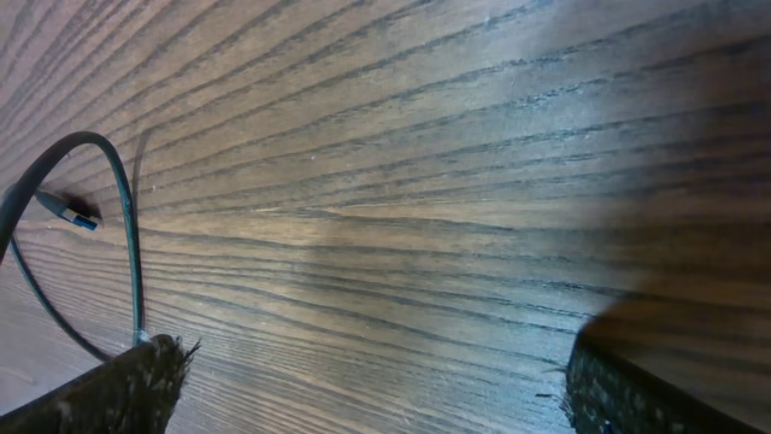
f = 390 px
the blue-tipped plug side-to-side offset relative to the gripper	18 centimeters left
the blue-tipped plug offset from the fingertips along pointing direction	12 centimeters
